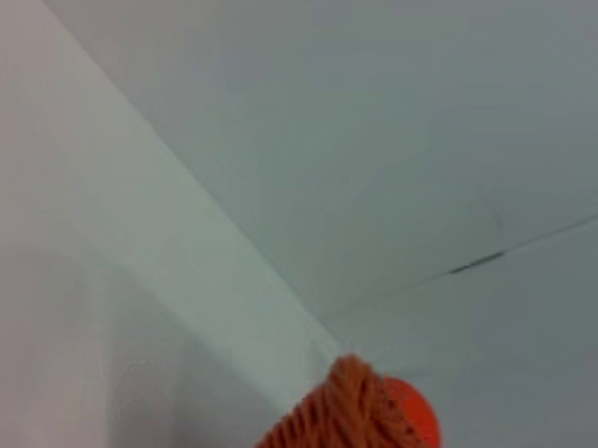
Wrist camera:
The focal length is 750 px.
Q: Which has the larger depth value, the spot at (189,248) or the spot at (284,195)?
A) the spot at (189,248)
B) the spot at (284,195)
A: B
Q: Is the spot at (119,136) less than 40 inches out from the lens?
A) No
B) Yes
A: B
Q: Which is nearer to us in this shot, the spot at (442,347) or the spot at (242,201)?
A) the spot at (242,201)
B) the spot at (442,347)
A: A
